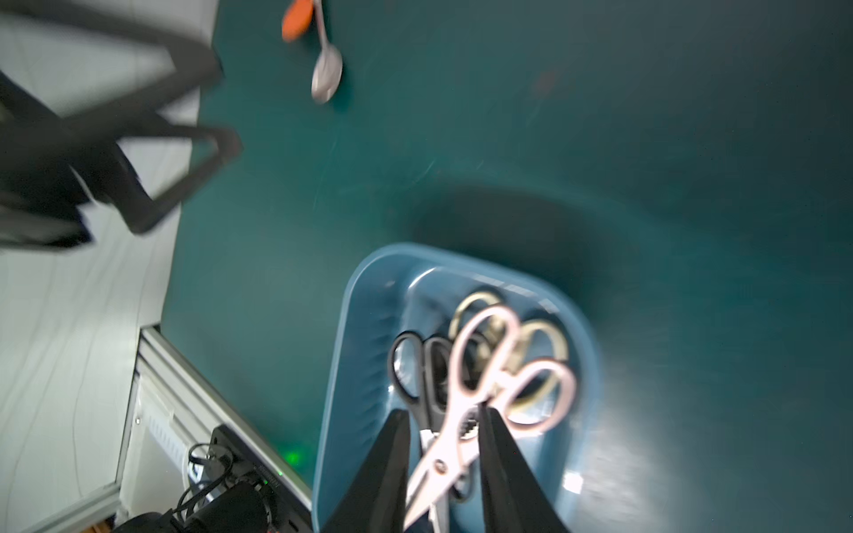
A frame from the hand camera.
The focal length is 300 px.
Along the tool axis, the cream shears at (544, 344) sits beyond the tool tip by 10 cm.
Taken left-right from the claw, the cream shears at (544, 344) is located 8 cm right.
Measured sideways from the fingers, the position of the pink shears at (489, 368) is 4 cm right.
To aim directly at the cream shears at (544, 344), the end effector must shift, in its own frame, down.
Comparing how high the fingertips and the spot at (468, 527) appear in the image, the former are higher.
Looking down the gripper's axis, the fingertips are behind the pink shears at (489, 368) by 9 cm.
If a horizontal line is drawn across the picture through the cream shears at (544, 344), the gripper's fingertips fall below it.
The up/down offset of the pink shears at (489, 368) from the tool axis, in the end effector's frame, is 6 cm down.
